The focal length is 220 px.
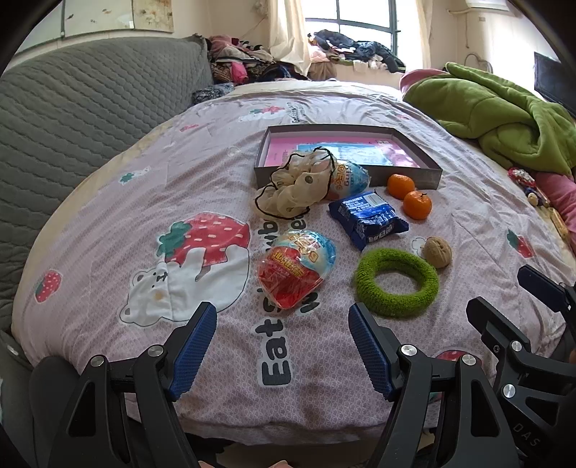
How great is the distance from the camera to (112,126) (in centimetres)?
53.7

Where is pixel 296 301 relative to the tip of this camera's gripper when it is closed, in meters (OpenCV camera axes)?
(0.009, 0.008, 0.038)

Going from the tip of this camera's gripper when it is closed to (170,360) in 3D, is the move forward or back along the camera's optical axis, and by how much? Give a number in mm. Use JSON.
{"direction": "back", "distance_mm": 63}

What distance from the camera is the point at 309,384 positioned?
13.9 cm

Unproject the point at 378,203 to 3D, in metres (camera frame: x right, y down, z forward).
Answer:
(0.103, -0.048, 0.225)

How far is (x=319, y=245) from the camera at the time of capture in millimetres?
176

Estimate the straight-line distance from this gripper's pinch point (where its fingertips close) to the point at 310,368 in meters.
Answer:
0.060

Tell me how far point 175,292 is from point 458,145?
700mm

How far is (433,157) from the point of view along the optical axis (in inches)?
15.02

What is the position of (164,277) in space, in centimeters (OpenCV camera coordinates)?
(-12.6, 3.2, 20.8)

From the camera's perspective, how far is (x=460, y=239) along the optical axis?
0.214 m

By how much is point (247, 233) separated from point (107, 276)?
0.187 meters

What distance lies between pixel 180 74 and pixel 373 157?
130.4 centimetres

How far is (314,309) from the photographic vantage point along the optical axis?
0.172 m

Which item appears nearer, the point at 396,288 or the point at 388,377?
the point at 388,377

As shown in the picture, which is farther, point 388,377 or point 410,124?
point 410,124

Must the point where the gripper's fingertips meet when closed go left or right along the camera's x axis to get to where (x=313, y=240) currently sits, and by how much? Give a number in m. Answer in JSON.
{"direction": "right", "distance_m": 0.023}

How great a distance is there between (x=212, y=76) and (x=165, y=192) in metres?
1.699

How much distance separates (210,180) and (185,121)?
1.750 feet

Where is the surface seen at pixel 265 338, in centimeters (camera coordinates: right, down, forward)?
(-1.5, 7.1, 16.3)

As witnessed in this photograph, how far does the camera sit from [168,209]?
29.2 centimetres

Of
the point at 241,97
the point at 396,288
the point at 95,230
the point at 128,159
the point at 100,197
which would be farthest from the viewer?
the point at 241,97

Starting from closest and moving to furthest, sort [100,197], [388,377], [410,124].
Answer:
[388,377] → [100,197] → [410,124]

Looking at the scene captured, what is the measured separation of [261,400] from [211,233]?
0.180 m

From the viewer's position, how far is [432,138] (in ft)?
1.558

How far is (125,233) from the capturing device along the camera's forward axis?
0.836ft

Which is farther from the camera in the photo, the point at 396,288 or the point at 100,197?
the point at 100,197
